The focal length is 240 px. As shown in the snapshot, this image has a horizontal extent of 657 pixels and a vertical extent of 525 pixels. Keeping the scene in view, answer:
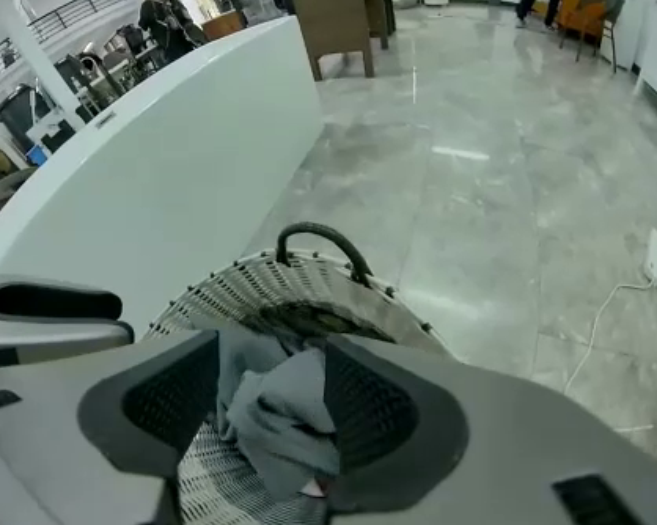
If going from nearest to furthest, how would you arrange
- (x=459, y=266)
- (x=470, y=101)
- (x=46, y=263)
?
(x=46, y=263)
(x=459, y=266)
(x=470, y=101)

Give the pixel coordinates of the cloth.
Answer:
(288, 434)

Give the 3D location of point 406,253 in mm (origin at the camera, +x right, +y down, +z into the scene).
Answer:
(232, -22, 726)

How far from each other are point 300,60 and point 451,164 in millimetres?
747

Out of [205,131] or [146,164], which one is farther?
[205,131]

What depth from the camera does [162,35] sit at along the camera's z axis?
1600 mm

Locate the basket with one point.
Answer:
(280,296)

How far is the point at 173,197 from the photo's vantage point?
0.478m

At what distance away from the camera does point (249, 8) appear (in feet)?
11.116

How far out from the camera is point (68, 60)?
1109 millimetres

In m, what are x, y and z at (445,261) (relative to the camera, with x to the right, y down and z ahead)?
(0.339, 0.005, 0.696)

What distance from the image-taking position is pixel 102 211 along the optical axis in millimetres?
329

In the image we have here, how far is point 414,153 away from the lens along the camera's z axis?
93.1 centimetres

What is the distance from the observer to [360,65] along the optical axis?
4.995ft

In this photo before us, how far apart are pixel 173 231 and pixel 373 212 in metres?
0.627

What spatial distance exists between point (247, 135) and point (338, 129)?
1.993 ft

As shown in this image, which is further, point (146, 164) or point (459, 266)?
point (459, 266)

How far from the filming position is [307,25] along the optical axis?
1118 millimetres

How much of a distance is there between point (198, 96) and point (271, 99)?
0.323 m
